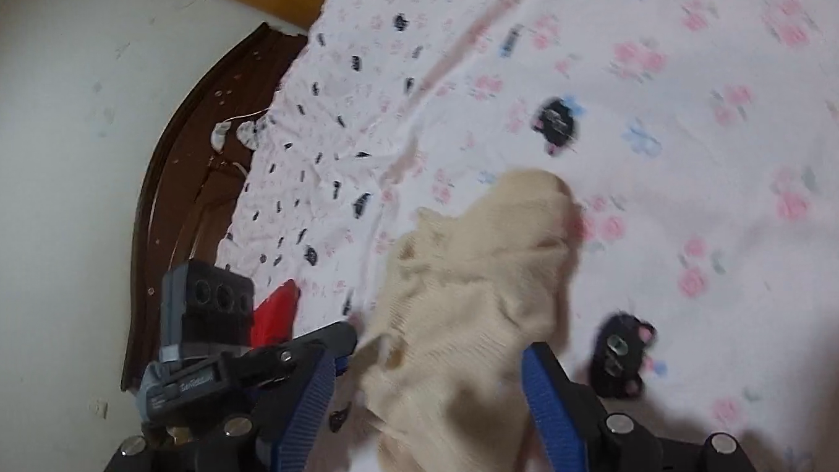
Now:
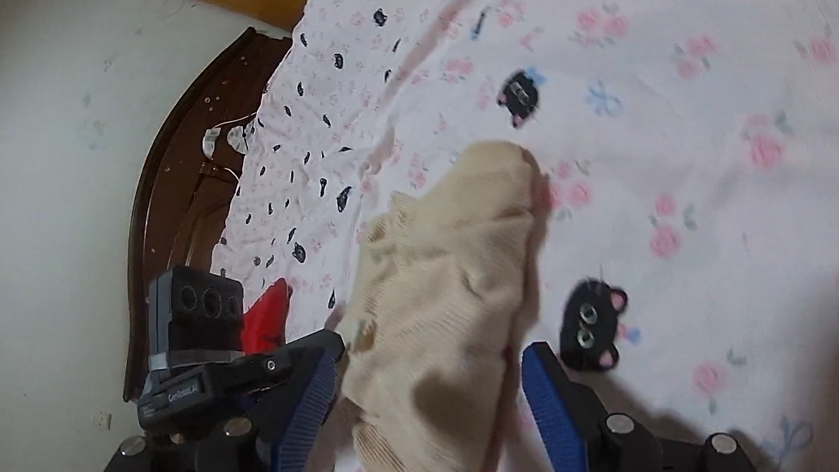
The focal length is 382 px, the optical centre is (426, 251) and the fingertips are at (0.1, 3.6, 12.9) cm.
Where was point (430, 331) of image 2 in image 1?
[464, 354]
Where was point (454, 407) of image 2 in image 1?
[488, 430]
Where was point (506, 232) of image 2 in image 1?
[543, 262]
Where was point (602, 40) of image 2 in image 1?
[640, 75]
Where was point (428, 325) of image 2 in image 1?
[462, 348]
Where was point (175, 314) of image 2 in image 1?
[189, 307]
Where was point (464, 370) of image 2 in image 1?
[500, 394]
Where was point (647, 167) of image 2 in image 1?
[681, 210]
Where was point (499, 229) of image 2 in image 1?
[536, 259]
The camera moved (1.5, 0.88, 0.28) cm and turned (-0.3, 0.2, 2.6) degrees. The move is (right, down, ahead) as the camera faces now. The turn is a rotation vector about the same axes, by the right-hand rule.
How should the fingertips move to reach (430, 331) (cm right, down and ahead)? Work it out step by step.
In image 1: (464, 354)
Lens distortion: small
Without the rotation = (464, 354) rotated by (0.3, -0.2, -2.6) degrees = (467, 350)
Shift in x = 467 − 430 = 37 px
Pixels from centre = 467 − 426 = 41 px
Depth = (focal length × move right − pixels from centre × move ahead) / shift = (382 × 1.5 − 41 × 0.28) / 37 = (573 − 11.48) / 37 = 561.52 / 37 = 15.2 cm
Right of the camera = (x − centre x) × depth / focal length = (430 − 426) × 15.2 / 382 = 0.2 cm
Down from the camera = (y − centre y) × depth / focal length = (331 − 251) × 15.2 / 382 = 3.2 cm
Offset = (right, down, depth) − fingertips = (0.2, 3.2, 15.2) − (0.1, 3.6, 12.9) = (0.1, -0.4, 2.3) cm
Is that point where the fingertips would close? no
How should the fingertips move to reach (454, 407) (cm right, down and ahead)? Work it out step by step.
In image 1: (488, 430)
Lens distortion: too large to triangulate
Depth by eye ≈ 12.9 cm
Right of the camera ≈ 1.0 cm
Down from the camera ≈ 5.6 cm
Offset = (right, down, depth) − fingertips = (1.0, 5.6, 12.9) − (0.1, 3.6, 12.9) = (0.9, 2.0, 0.0) cm
Is that point where the fingertips would close? no
